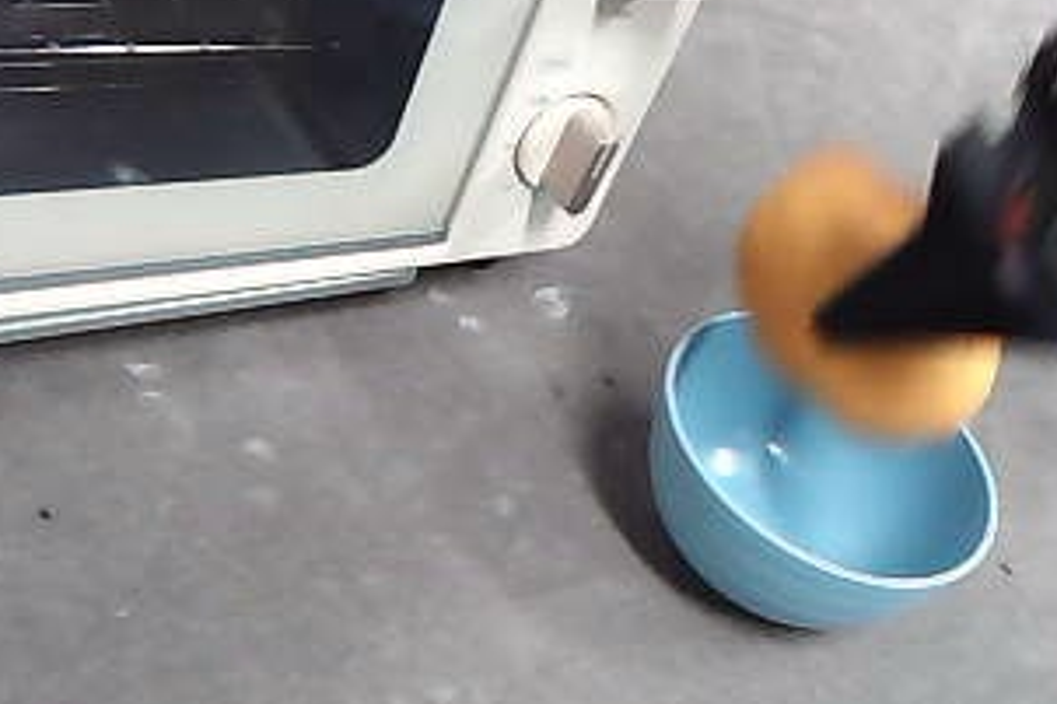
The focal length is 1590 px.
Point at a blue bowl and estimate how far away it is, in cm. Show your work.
Pixel: (764, 534)
Edges: (656, 414), (962, 576)
Apparent size = √((962 − 656)² + (576 − 414)²) = 346 px
Actual size ≈ 11.1 cm
Depth = focal length × actual size ÷ apparent size = 1590 × 11.1 ÷ 346 = 51.0 cm
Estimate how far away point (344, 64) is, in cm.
45.3
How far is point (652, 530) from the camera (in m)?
0.538
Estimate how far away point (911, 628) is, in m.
0.555
